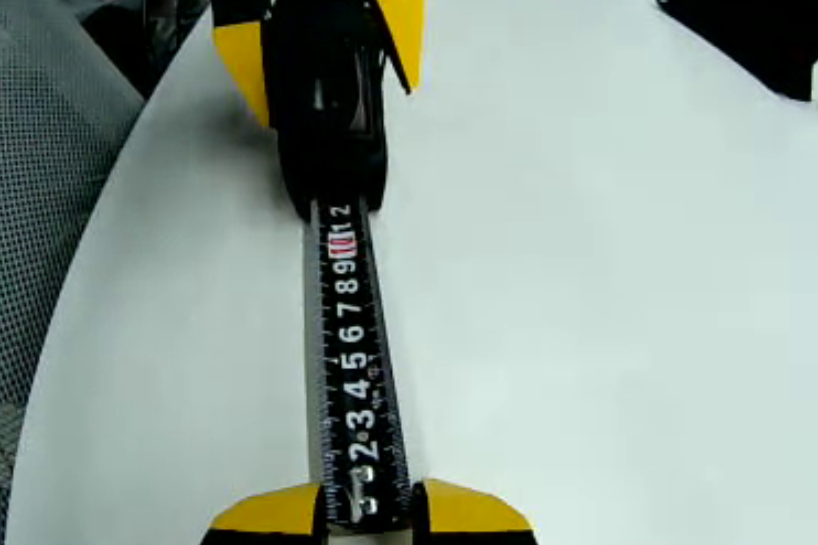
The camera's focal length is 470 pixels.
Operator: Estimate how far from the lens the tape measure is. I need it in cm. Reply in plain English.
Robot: The camera is separated from the tape measure by 14.7 cm.
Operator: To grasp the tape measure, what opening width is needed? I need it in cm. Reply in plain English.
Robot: The true width of the tape measure is 2.6 cm.
